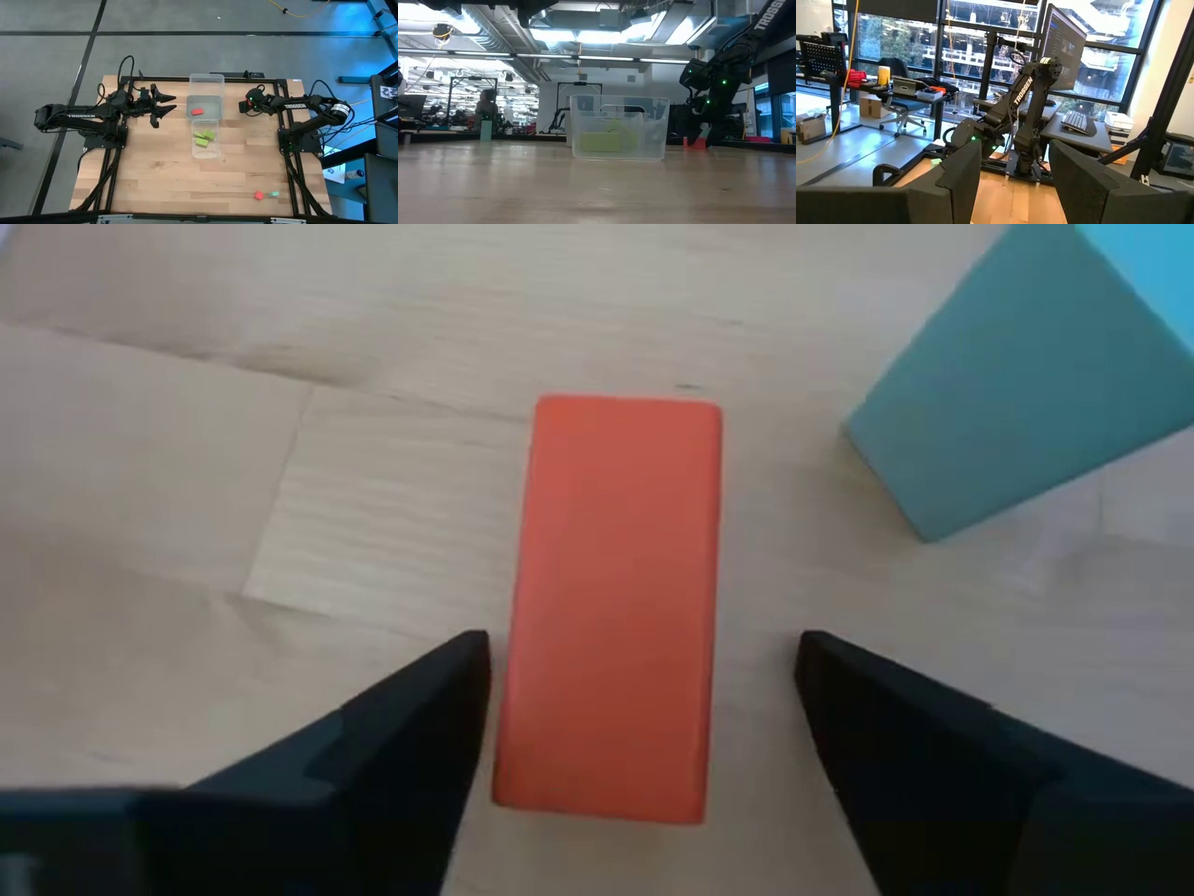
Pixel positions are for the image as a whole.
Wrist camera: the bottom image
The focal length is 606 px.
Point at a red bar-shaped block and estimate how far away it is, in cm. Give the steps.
Pixel: (606, 598)
Edge pixels: (597, 815), (631, 398)
Apparent size = sqrt((631 - 597)**2 + (815 - 398)**2) = 418 px
Actual size ~ 6.5 cm
Distance from the camera = focal length * actual size / apparent size = 606 * 6.5 / 418 = 9.4 cm
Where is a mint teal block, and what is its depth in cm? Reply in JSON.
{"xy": [1017, 375], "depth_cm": 8.0}
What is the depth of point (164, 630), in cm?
12.3
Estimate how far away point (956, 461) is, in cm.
9.9
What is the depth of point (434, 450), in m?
0.130
